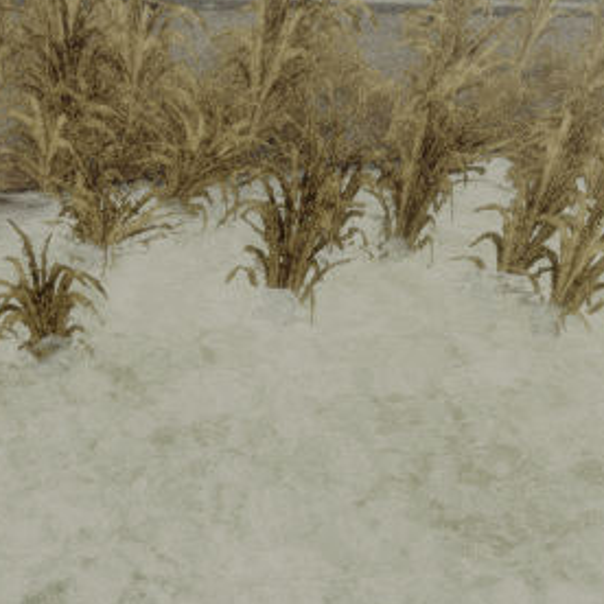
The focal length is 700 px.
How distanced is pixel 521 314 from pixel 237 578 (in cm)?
360

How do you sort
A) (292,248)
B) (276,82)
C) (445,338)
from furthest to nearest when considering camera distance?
(445,338) → (276,82) → (292,248)

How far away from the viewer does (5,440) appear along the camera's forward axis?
14.4 ft

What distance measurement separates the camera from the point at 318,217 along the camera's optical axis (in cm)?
454

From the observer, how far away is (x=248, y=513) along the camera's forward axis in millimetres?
4283

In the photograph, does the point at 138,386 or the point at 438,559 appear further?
the point at 138,386

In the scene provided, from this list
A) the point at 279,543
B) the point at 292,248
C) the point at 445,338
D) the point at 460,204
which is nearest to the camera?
the point at 279,543

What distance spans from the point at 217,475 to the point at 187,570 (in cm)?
66

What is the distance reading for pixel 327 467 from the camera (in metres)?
4.64

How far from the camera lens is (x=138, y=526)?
4101mm

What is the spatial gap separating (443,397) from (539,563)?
1.38 metres

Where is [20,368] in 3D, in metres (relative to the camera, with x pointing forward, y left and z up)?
(4.88, 1.95, -0.46)

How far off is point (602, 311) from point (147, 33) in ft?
15.3

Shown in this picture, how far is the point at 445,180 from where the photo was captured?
17.3ft

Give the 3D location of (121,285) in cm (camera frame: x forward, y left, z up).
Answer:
(564, 145, 13)

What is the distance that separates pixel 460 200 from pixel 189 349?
339 cm

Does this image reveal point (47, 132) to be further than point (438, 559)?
Yes

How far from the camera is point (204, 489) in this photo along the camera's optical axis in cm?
436

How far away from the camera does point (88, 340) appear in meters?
5.19

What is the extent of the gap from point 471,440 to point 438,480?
1.57 feet

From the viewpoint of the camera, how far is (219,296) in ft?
19.0

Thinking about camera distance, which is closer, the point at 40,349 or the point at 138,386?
the point at 40,349

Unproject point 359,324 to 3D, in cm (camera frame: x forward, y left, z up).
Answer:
(581, -48, -19)
